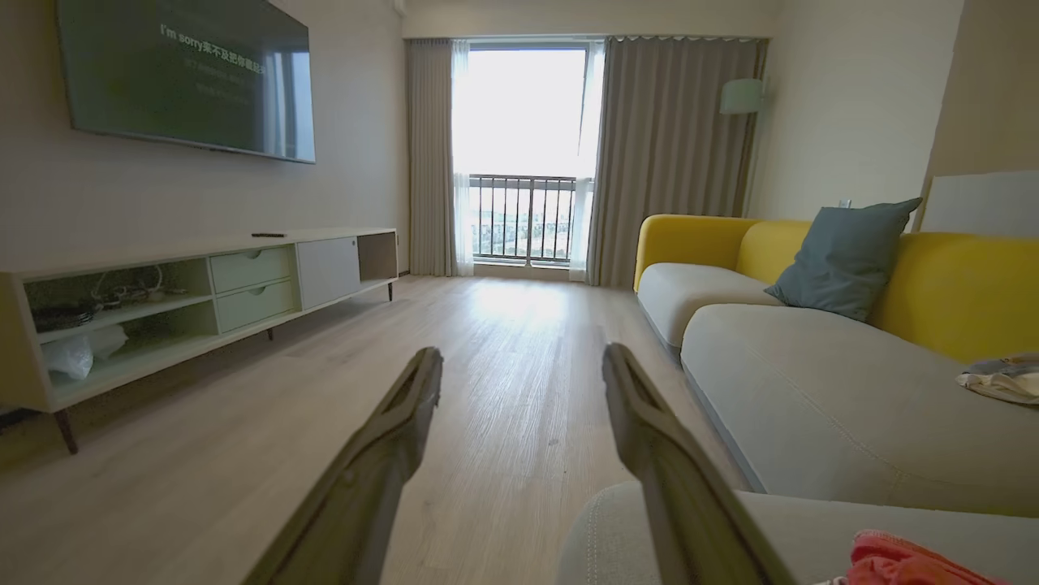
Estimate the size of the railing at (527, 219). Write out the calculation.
Real span ≈ 91.3 cm
Edges: (478, 218), (572, 221)
Span in pixels = sqrt((572 - 478)^2 + (221 - 218)^2) = 94 px
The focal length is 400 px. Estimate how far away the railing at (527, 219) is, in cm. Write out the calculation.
Depth = focal length * real span / span in pixels = 400 * 91.3 / 94 = 388.5 cm
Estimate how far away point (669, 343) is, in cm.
183.1
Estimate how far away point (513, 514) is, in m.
0.94
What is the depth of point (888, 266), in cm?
128.7
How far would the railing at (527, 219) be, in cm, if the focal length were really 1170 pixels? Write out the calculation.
Depth = focal length * real span / span in pixels = 1170 * 91.3 / 94 = 1136.4 cm
